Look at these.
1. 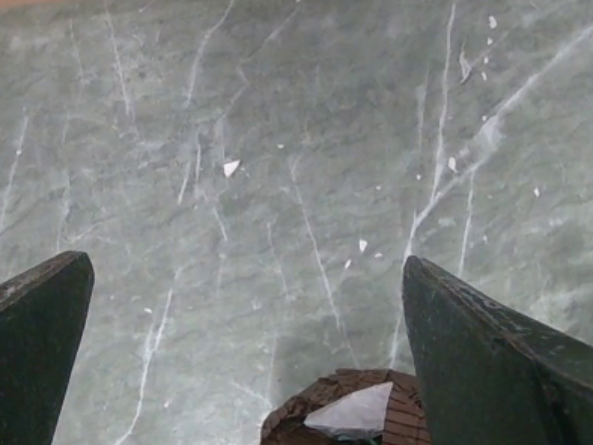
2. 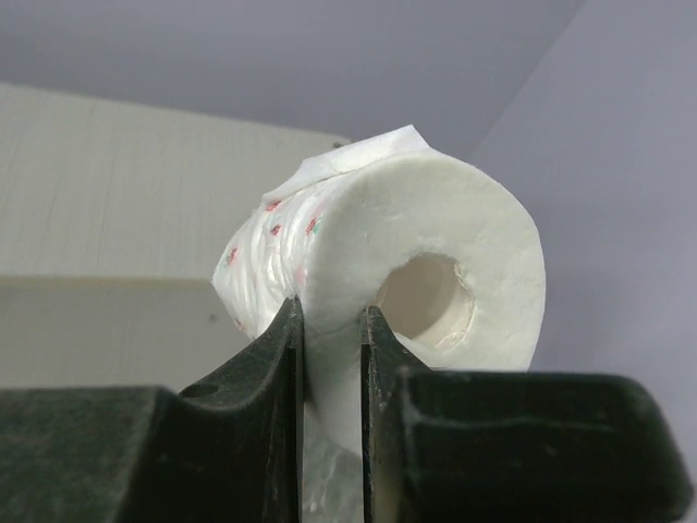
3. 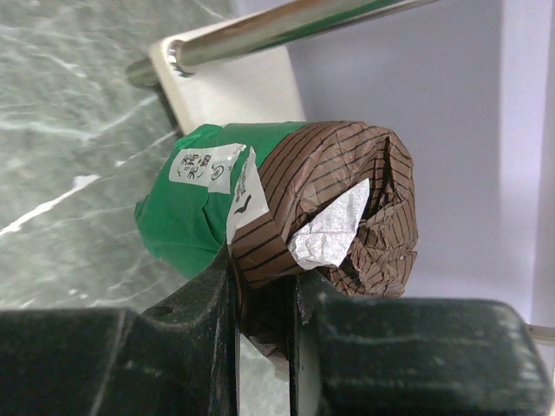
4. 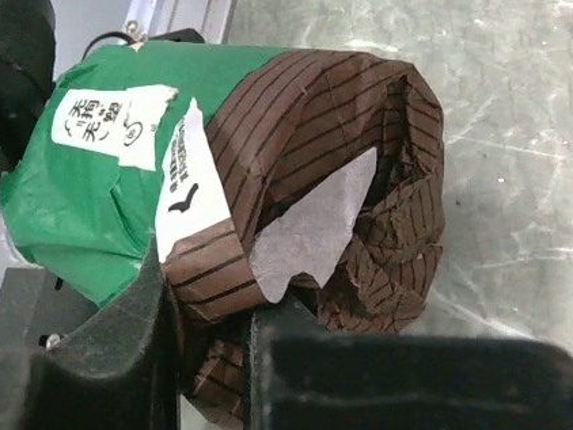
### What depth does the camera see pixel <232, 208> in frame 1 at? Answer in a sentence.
It's 33.2 centimetres away.

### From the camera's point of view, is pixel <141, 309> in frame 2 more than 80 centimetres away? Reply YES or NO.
NO.

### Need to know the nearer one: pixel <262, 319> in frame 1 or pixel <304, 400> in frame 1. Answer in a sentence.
That's pixel <304, 400> in frame 1.

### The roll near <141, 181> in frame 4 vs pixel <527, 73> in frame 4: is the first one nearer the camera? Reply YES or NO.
YES.

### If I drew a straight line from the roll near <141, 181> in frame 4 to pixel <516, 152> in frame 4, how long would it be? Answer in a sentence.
The distance is about 14.4 centimetres.

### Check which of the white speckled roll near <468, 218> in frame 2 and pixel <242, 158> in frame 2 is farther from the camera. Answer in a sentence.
I'd go with pixel <242, 158> in frame 2.

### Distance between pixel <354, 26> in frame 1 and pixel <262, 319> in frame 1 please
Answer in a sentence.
That's roughly 17.3 centimetres.

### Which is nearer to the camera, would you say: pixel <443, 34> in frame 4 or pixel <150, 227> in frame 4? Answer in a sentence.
Pixel <150, 227> in frame 4 is nearer the lens.

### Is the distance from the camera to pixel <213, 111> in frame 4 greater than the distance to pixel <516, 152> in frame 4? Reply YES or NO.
NO.

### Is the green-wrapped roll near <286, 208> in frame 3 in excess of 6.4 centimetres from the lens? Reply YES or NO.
YES.

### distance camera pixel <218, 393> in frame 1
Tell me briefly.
Roughly 33.5 centimetres.

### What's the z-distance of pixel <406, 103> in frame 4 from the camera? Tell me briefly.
Estimated at 14.6 centimetres.

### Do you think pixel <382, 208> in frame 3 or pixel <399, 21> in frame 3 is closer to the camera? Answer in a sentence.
Pixel <382, 208> in frame 3 is nearer.

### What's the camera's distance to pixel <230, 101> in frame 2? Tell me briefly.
Somewhere near 49.5 centimetres.

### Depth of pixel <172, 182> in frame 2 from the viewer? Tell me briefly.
Approximately 37.4 centimetres.

